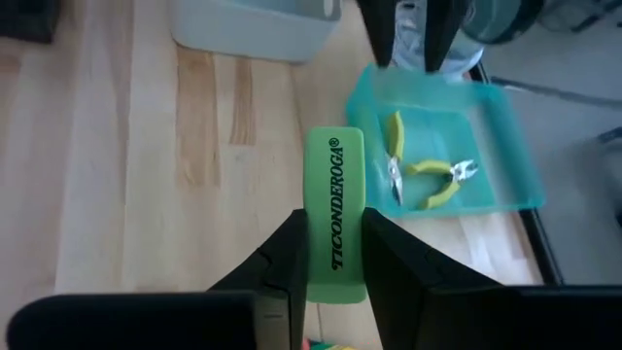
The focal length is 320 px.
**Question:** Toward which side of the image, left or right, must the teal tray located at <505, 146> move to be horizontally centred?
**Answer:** Left

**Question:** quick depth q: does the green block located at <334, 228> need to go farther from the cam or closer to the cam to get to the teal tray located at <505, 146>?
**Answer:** Farther

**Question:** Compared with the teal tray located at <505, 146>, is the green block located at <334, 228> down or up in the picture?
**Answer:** Down

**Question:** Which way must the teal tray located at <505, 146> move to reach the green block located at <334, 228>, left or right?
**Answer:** Left

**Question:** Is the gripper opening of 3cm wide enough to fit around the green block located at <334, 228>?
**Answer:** Yes

